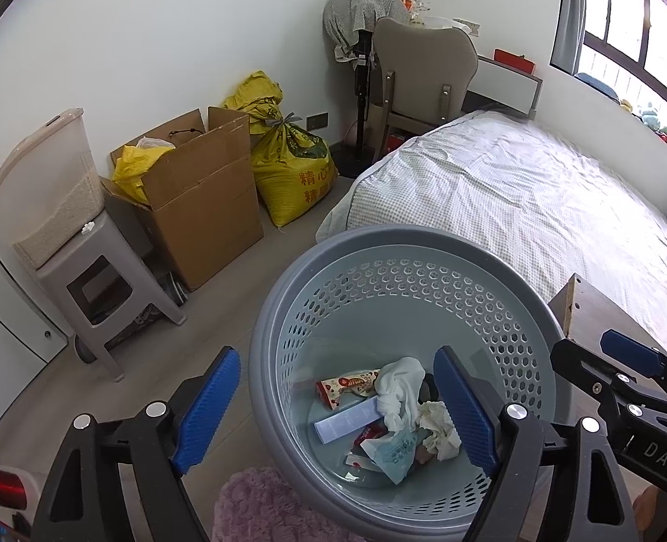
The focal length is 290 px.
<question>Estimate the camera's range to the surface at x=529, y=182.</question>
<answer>I'd estimate 615 mm.</answer>
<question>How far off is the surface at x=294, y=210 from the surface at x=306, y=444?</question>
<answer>roughly 1056 mm</answer>
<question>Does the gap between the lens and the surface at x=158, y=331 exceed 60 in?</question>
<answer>No.</answer>
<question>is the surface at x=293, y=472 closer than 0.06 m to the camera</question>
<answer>No.</answer>
